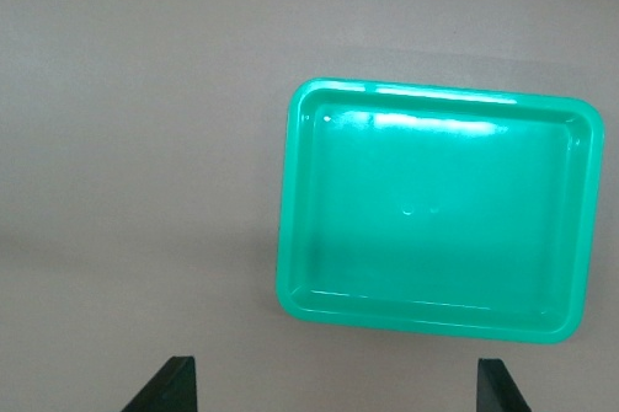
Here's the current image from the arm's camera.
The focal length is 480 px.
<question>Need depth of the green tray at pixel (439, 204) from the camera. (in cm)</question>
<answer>~53.4 cm</answer>
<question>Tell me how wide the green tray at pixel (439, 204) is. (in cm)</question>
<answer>~32.9 cm</answer>
